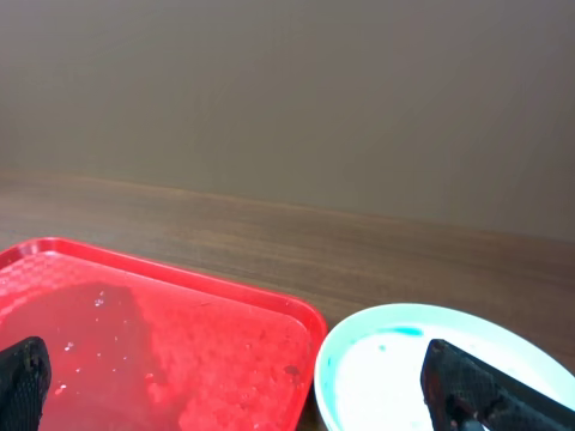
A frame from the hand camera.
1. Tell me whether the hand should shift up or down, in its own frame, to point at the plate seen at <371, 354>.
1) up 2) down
2
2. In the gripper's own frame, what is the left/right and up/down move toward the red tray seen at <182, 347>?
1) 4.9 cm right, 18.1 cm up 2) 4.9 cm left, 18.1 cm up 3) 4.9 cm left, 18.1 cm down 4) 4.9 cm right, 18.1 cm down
3
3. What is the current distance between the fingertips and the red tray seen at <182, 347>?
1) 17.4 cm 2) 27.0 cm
2
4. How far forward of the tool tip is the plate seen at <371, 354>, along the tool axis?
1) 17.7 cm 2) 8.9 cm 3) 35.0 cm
1
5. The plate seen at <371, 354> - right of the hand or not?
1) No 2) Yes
2
